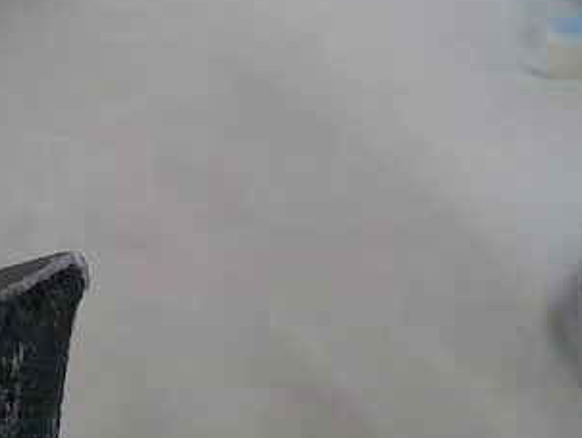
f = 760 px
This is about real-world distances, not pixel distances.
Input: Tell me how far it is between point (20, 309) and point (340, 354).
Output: Approx. 112mm
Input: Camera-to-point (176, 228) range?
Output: Approx. 195mm
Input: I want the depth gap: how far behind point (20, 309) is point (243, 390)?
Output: Approx. 87mm
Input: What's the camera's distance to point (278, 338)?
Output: Approx. 179mm
